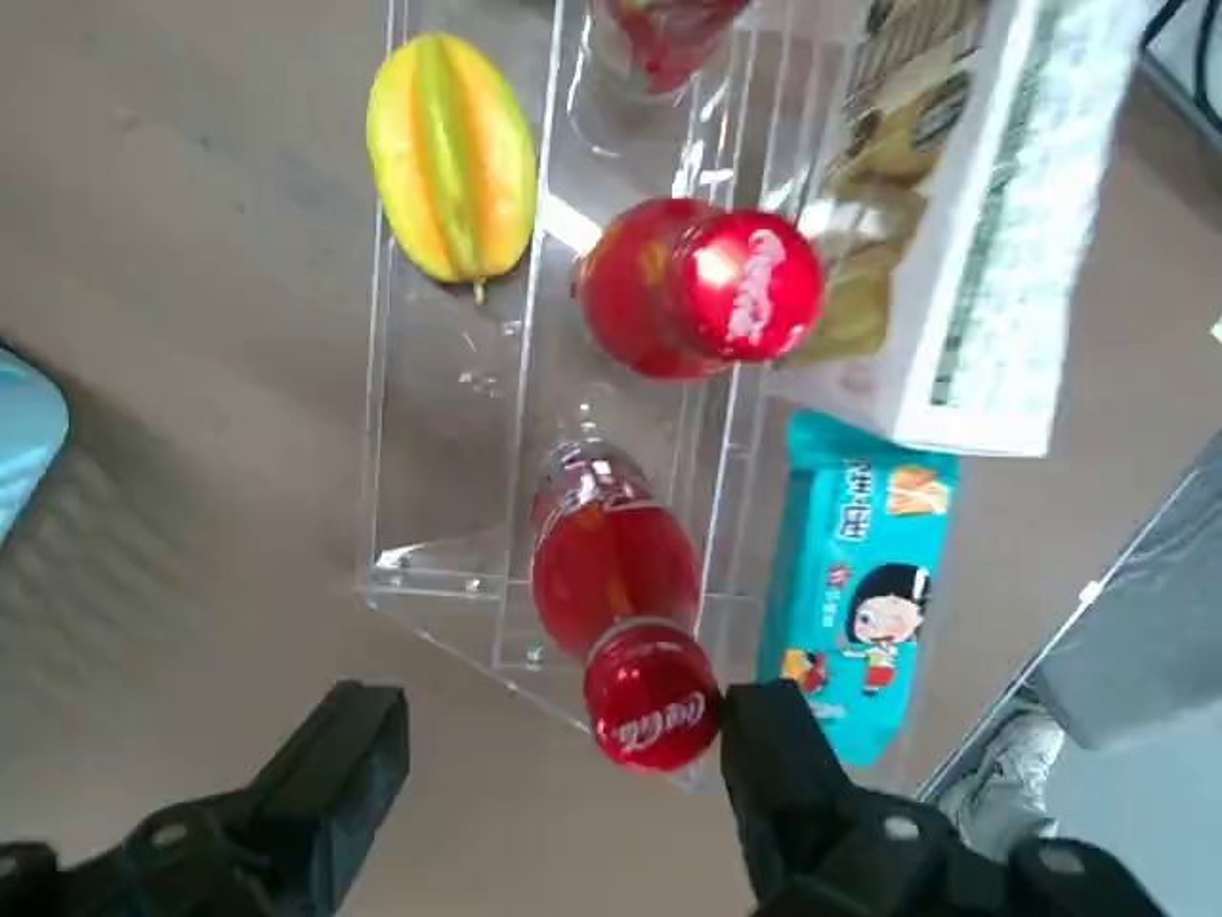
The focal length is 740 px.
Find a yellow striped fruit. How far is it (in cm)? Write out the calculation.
Position in the image: (447, 132)
Edges: (413, 38), (492, 275)
Apparent size = √((492 − 413)² + (275 − 38)²) = 250 px
True size ≈ 10.4 cm
Distance from the camera = focal length × true size ÷ apparent size = 740 × 10.4 ÷ 250 = 30.8 cm
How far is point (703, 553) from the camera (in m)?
0.42
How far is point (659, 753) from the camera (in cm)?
13.6
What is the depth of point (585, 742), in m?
0.44
